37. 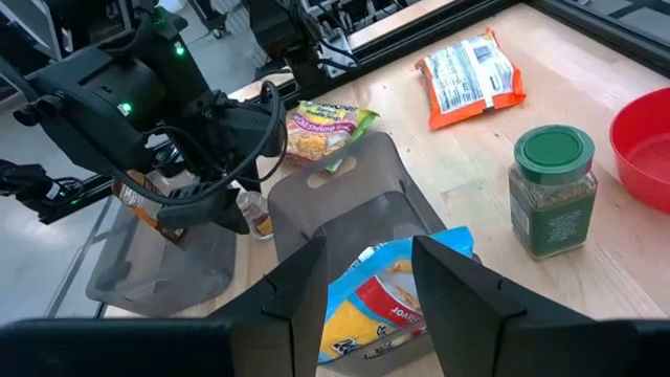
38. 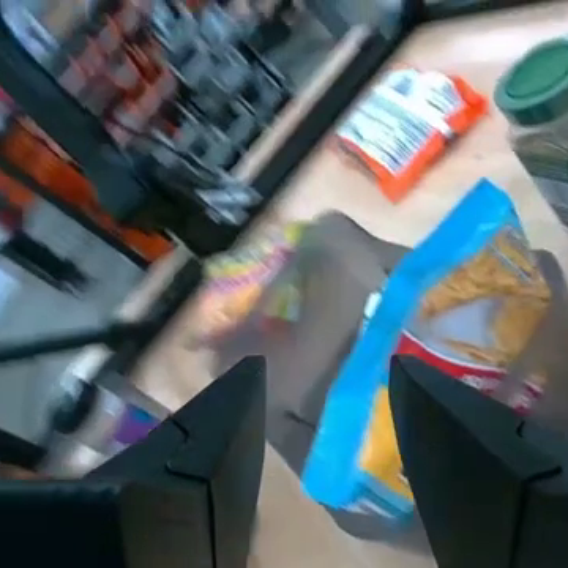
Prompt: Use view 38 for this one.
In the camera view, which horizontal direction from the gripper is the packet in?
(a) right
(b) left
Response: a

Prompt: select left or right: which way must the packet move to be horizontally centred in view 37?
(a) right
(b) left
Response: b

